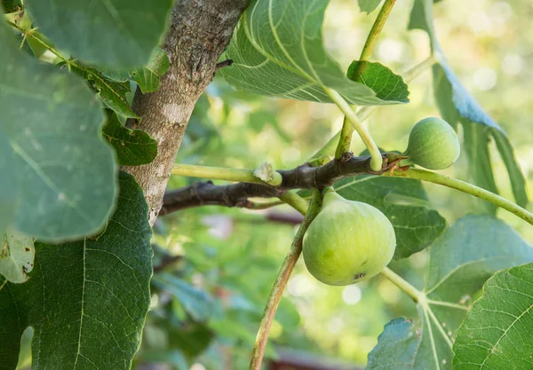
the green leaf @ <398, 208> grasp width (m) ... 0.061
the large green fig @ <347, 241> width across (m) ... 0.042
the green leaf @ <398, 208> or the large green fig @ <347, 241> in front ... large green fig
